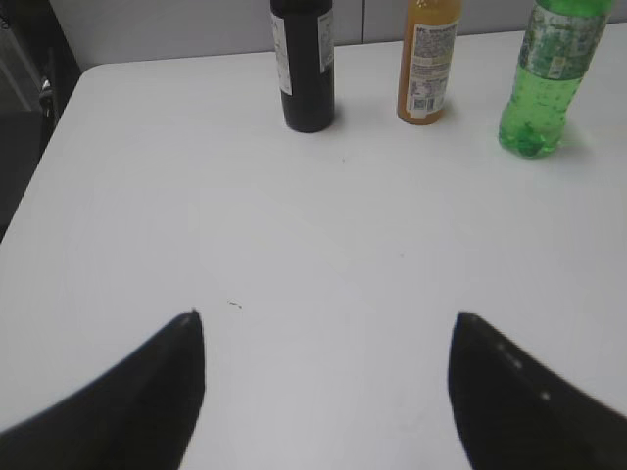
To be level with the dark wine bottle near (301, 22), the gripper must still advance 15 inches.
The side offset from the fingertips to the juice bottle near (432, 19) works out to 4 inches right.
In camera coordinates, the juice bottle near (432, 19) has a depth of 18 inches.
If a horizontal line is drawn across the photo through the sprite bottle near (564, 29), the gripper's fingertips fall below it.
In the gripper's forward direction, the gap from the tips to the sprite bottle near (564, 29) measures 12 inches.
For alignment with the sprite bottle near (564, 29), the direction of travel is right.
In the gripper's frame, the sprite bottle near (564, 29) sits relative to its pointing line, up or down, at 3 inches up.
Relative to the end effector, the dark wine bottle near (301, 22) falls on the left.
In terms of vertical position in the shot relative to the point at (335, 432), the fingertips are further up.
